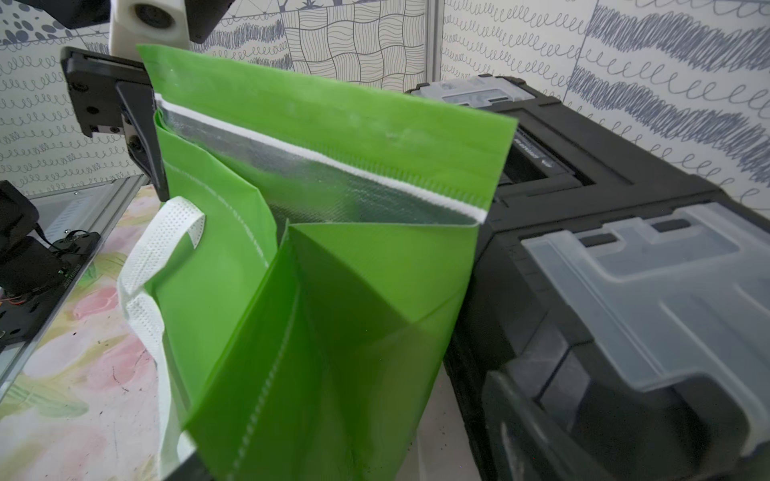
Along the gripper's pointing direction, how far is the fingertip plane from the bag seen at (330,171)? ~1.9 inches
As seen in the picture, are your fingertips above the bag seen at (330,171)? No
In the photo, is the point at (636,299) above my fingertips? Yes
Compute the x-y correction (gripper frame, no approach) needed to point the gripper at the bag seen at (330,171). Left 0.9 inches, up 2.4 inches
